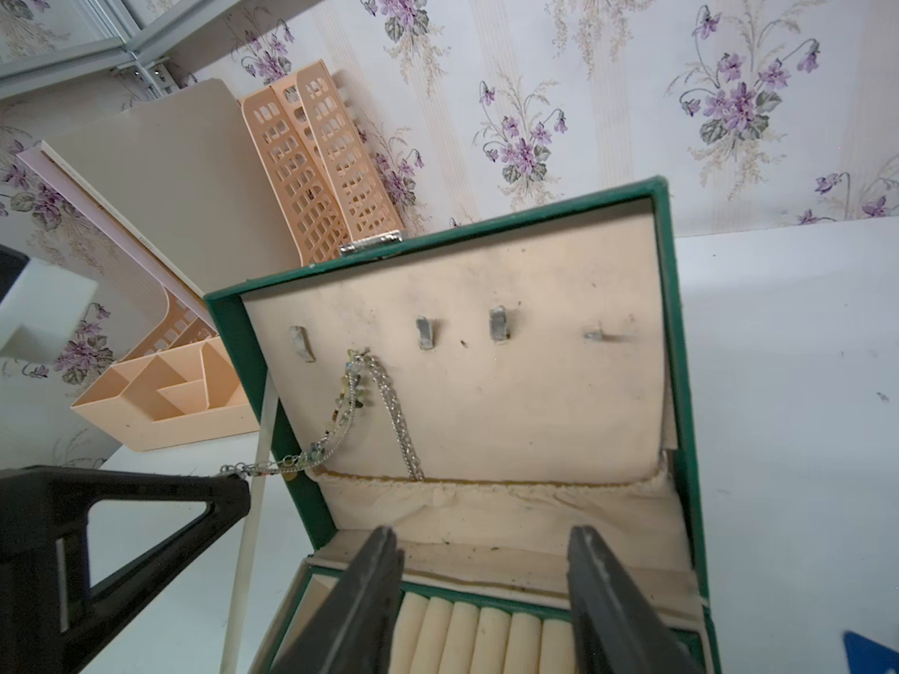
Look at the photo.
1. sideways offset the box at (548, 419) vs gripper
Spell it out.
right by thirty-three millimetres
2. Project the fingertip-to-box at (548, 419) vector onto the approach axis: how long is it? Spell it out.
eighty-five millimetres
